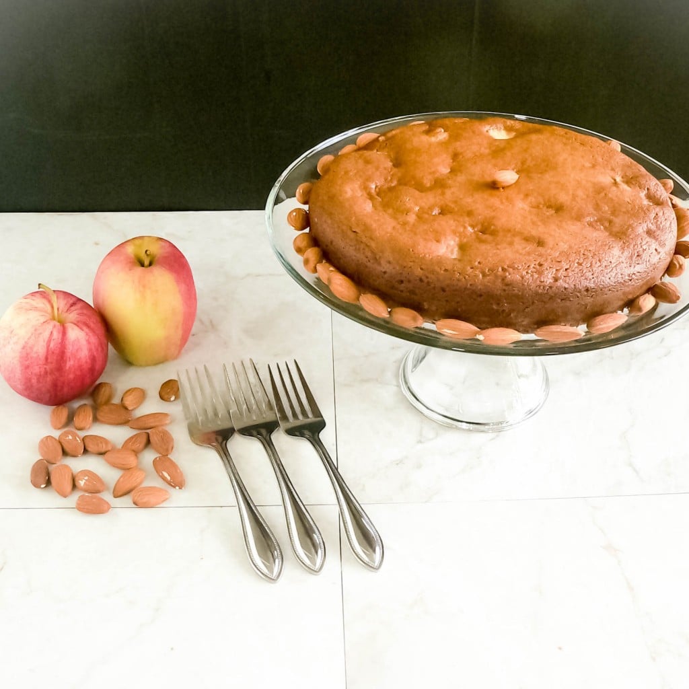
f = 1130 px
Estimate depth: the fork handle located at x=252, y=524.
68.5 cm

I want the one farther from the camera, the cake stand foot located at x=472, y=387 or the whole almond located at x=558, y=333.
the cake stand foot

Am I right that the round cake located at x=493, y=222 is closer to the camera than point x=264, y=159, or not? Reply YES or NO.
YES

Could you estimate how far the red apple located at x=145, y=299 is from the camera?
77.6 cm

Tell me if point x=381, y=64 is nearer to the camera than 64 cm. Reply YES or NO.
NO

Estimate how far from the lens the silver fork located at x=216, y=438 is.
74.2 cm

